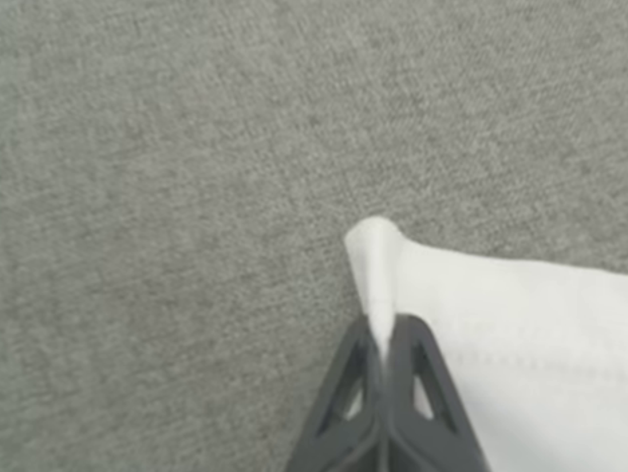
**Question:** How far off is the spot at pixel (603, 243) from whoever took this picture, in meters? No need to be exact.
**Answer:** It's 0.10m away.

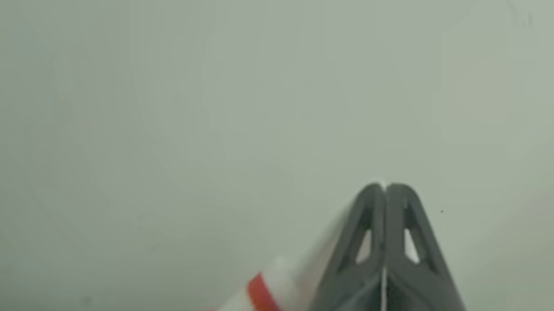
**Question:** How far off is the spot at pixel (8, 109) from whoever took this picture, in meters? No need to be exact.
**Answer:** It's 0.41m away.

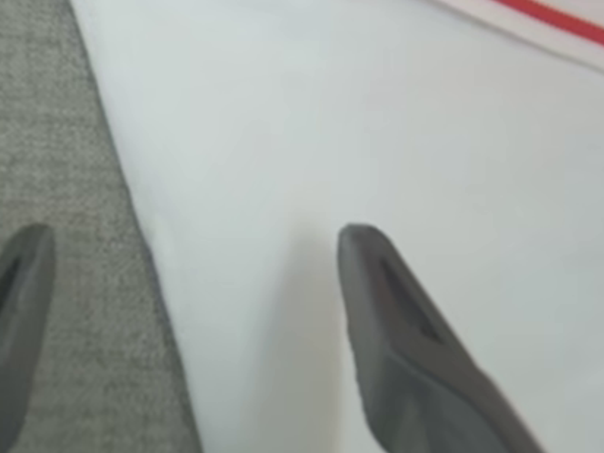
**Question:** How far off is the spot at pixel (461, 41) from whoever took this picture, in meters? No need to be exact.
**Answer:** It's 0.14m away.

